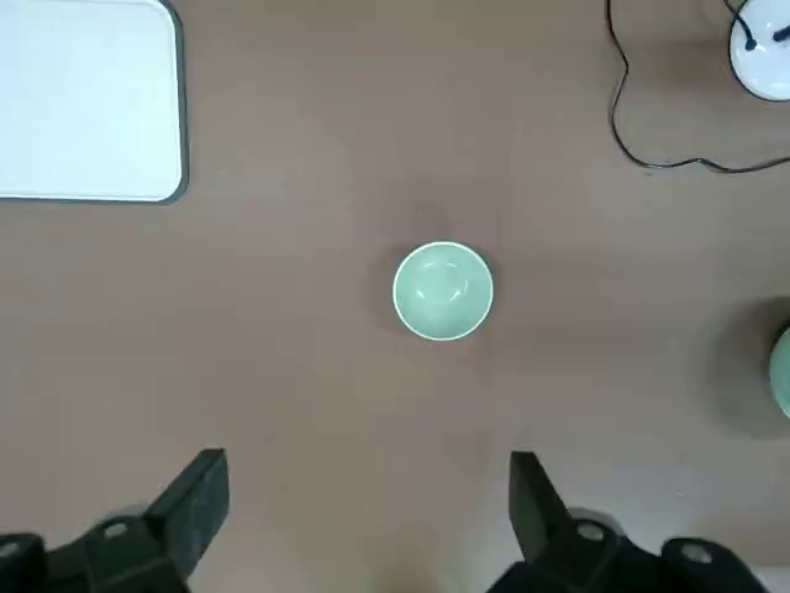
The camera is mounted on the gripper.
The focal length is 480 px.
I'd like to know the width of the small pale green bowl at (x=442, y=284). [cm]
12.2 cm, roughly.
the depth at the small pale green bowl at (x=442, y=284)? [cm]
61.5 cm or so.
